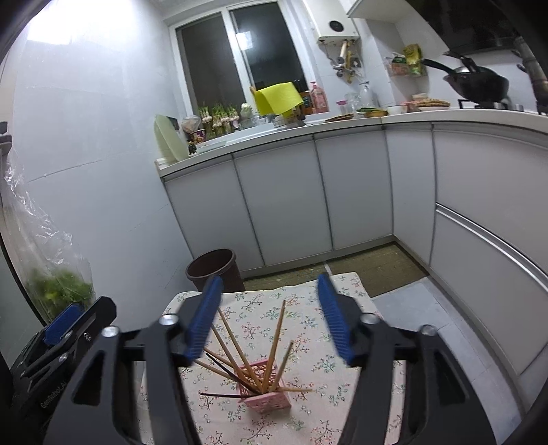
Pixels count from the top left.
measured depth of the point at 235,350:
17.8 inches
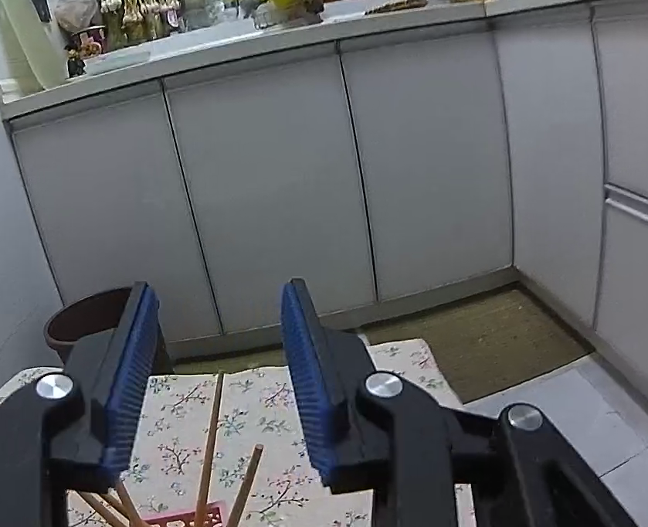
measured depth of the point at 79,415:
3.1 inches
